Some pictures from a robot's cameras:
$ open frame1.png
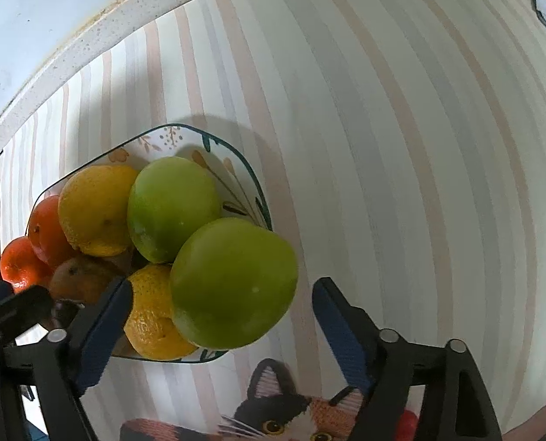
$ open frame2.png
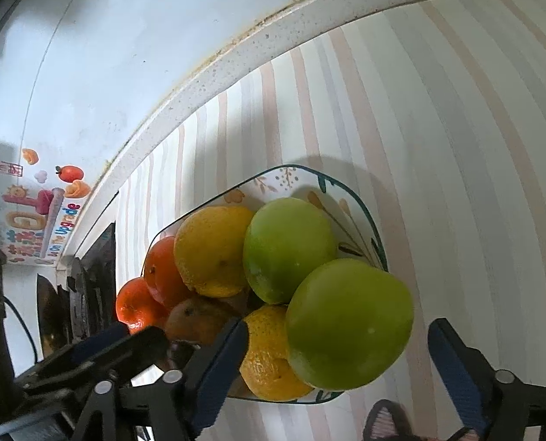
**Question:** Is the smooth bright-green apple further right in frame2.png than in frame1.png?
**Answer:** yes

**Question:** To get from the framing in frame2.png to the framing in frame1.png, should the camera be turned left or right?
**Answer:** right

